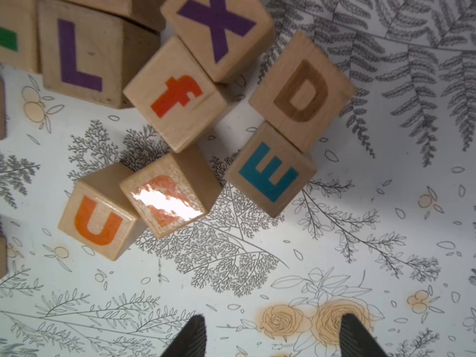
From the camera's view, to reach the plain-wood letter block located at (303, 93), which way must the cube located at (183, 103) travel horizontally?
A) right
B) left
A

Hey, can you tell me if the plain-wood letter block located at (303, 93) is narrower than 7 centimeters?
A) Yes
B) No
A

